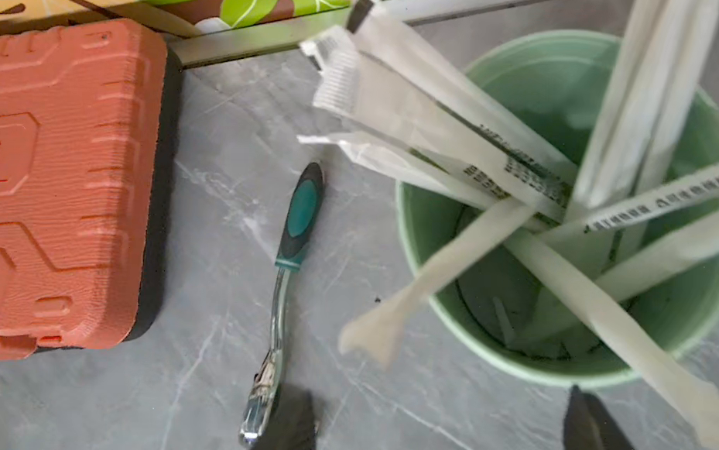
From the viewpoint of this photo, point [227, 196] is 37 centimeters away.
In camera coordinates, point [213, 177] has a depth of 37 centimeters.
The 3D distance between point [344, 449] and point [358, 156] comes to 21 centimeters.
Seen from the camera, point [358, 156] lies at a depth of 15 centimeters.
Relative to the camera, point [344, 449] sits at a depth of 32 centimeters.
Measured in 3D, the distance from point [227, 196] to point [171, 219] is 4 centimeters.
